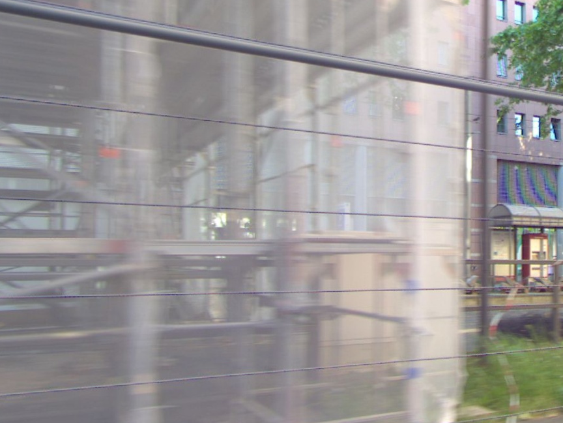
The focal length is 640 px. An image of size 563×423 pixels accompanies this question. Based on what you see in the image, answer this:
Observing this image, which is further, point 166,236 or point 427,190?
point 427,190

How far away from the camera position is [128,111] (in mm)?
3390

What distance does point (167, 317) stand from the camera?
3.41 metres

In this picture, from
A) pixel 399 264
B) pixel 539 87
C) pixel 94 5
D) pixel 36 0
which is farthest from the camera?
pixel 399 264

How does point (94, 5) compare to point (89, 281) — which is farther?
point (89, 281)

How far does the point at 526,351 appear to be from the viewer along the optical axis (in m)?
6.35

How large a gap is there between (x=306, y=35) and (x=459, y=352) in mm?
5249

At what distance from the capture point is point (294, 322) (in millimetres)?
3487

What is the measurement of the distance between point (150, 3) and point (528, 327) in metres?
6.79

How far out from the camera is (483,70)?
75.0 inches

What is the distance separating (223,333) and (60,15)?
1959mm

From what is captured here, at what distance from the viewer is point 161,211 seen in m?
3.41

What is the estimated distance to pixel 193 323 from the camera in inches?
137

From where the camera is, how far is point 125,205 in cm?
339

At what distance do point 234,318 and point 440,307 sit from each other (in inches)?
85.4

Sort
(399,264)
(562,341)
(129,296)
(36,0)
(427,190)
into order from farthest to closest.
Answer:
(562,341)
(427,190)
(399,264)
(129,296)
(36,0)

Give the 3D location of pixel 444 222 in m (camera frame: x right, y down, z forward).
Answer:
(1.31, 0.08, 5.06)

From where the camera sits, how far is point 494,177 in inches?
1413

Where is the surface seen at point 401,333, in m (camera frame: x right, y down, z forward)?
(0.70, 0.69, 3.69)

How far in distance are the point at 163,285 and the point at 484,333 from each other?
3.91 metres

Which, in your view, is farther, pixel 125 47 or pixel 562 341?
pixel 562 341

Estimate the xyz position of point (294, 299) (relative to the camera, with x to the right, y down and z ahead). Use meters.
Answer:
(0.08, 0.44, 3.38)

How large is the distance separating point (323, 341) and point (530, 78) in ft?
13.9
